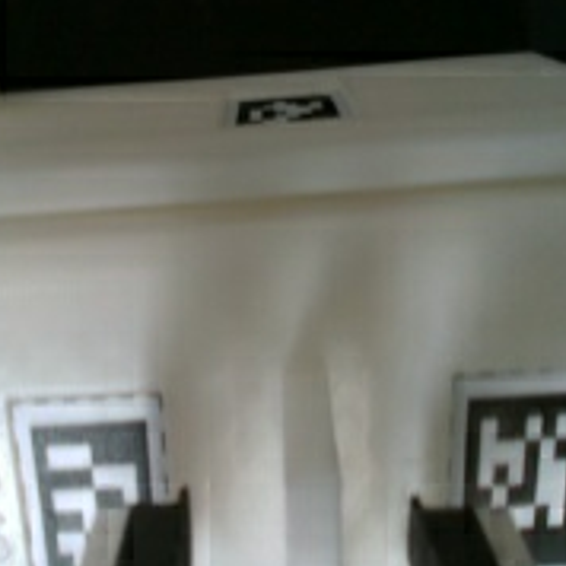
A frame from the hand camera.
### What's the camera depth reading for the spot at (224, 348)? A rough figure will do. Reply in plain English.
The camera is 8 cm from the spot at (224, 348).

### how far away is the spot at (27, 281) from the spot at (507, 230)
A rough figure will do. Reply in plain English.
The distance is about 8 cm.

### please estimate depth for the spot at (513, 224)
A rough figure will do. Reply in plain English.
Approximately 8 cm.

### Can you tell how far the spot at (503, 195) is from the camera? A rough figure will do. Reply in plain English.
Approximately 8 cm.

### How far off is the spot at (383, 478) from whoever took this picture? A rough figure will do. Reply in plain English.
Depth: 9 cm.

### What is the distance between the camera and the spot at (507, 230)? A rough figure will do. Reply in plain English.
It's about 8 cm away.

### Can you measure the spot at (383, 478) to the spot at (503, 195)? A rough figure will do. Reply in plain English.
Straight line: 3 cm.

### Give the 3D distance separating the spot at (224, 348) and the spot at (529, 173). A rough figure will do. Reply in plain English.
Looks like 5 cm.

